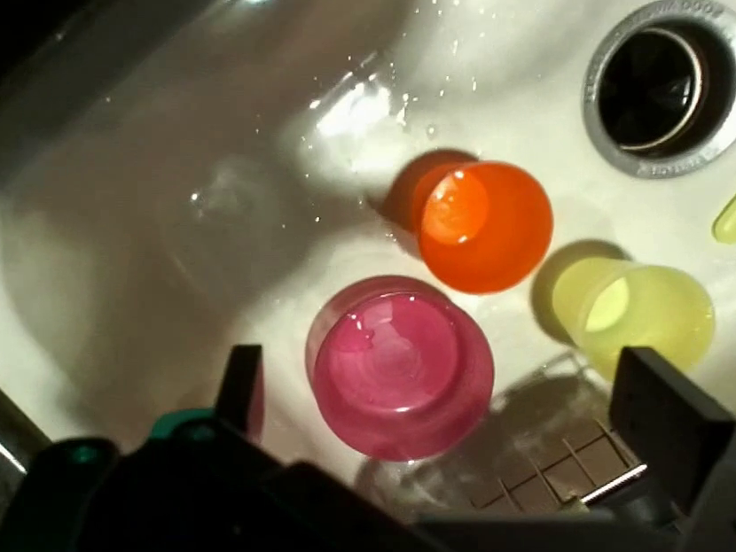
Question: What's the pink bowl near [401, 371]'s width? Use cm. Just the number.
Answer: 13.0

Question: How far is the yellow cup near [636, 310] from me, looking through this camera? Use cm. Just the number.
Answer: 43.4

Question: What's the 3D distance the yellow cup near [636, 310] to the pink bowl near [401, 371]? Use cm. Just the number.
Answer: 16.2

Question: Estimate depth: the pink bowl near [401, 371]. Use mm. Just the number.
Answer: 469

